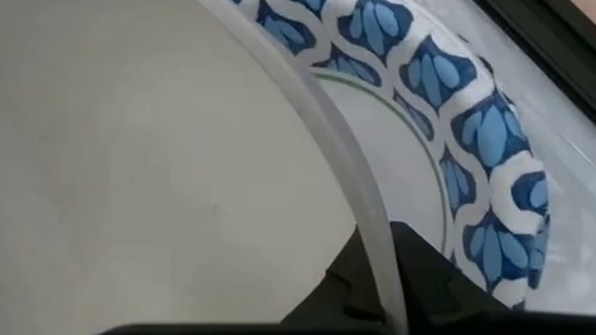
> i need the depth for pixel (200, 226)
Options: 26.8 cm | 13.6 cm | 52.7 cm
13.6 cm
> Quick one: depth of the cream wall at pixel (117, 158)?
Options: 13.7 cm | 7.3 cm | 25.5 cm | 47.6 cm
13.7 cm
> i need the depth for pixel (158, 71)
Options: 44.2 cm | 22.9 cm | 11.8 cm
11.8 cm
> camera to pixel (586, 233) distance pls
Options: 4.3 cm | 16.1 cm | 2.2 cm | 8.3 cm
16.1 cm
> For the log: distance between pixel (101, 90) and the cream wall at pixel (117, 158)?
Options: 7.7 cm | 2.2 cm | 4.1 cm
2.2 cm
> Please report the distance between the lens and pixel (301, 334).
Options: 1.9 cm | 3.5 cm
3.5 cm
